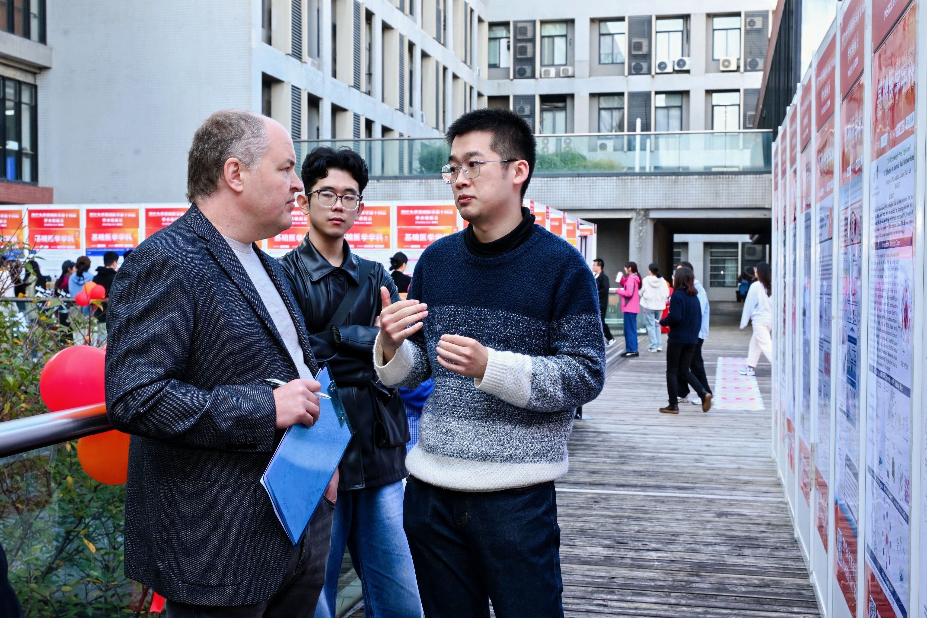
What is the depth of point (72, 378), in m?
2.797
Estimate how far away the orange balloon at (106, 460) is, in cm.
268.2
